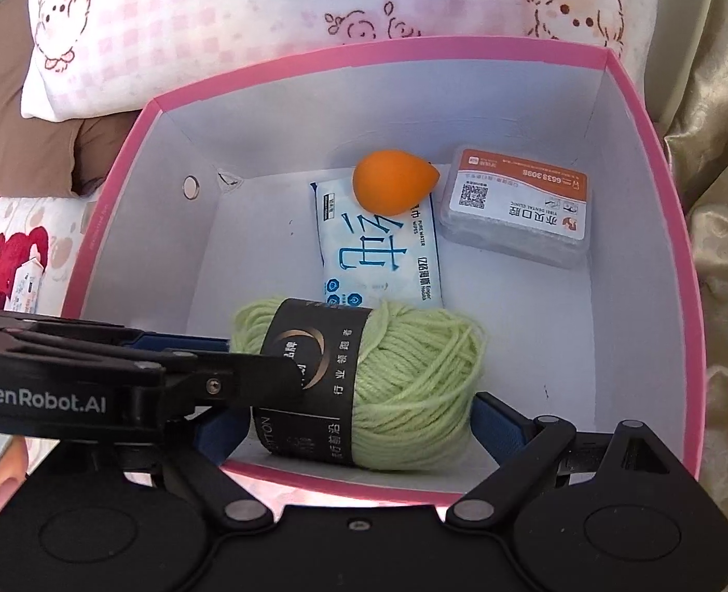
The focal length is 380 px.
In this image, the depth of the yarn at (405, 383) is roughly 14.4 cm.
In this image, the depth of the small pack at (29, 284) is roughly 32.3 cm.
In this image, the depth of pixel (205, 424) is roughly 9.3 cm.
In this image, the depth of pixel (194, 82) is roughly 19.7 cm.
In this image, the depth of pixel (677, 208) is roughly 10.7 cm.
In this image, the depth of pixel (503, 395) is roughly 20.1 cm.
